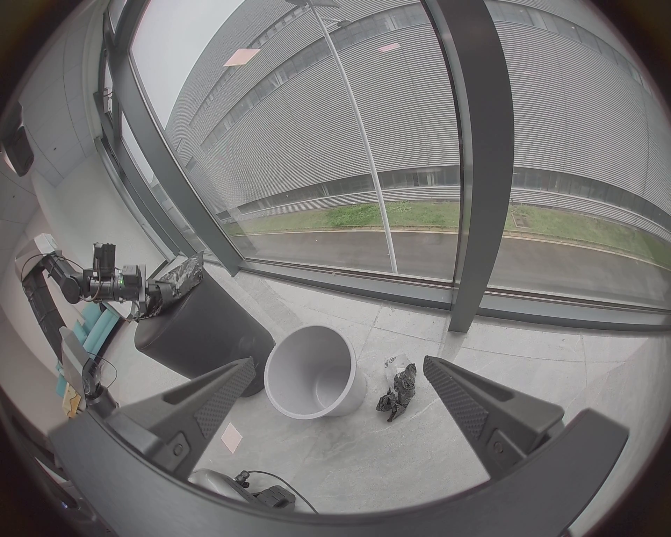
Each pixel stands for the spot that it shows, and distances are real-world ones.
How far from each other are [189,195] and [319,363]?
1.272 meters

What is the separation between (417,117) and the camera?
0.308 m

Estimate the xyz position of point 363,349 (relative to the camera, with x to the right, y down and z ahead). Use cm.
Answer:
(9.9, 27.3, 59.0)

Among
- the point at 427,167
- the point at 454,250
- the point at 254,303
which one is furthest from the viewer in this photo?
the point at 254,303

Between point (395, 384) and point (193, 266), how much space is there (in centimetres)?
64.5

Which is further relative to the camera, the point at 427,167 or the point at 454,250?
the point at 454,250

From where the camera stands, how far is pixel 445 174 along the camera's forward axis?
371 mm

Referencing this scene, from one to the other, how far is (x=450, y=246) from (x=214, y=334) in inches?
29.35

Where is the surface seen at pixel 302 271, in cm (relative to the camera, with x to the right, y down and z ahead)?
(-17.4, 0.5, 95.3)

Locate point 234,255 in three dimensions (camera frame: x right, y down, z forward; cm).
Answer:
(-77.4, -11.7, 127.7)

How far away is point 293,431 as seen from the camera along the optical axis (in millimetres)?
454

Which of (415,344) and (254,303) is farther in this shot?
(254,303)

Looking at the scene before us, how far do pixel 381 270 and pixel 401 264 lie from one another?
0.098m

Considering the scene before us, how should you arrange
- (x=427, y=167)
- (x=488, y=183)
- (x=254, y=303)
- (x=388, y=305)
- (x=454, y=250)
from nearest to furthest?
(x=488, y=183)
(x=427, y=167)
(x=454, y=250)
(x=388, y=305)
(x=254, y=303)

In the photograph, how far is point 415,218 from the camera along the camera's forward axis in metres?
0.508

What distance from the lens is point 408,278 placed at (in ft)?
2.200

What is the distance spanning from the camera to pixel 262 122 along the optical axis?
47.4 centimetres

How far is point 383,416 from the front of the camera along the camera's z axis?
1.375ft

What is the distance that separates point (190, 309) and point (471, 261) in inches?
26.17

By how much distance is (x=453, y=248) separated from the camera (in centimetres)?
49.9

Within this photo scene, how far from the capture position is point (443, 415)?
361 millimetres

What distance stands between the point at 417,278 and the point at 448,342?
0.849 ft

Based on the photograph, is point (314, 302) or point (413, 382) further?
point (314, 302)
